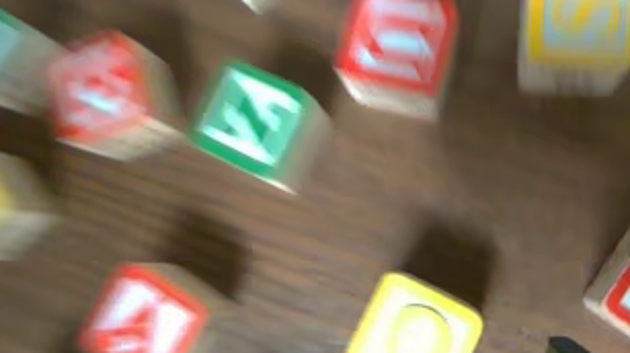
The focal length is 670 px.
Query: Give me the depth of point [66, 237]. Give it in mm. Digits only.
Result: 245
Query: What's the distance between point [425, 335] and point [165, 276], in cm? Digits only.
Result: 8
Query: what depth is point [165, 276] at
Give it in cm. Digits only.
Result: 21
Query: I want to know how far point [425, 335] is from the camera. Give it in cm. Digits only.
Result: 19
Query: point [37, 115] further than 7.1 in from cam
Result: Yes
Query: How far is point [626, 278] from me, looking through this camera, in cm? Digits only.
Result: 18
